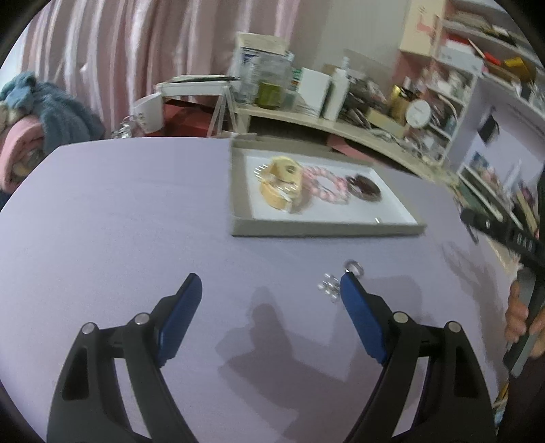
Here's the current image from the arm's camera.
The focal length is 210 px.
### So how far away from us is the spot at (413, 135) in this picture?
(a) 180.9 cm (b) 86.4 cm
(b)

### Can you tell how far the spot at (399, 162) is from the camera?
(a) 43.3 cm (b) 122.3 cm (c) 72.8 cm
(c)

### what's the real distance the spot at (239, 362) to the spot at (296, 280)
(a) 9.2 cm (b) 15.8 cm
(a)

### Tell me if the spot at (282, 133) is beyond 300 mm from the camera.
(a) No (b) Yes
(b)

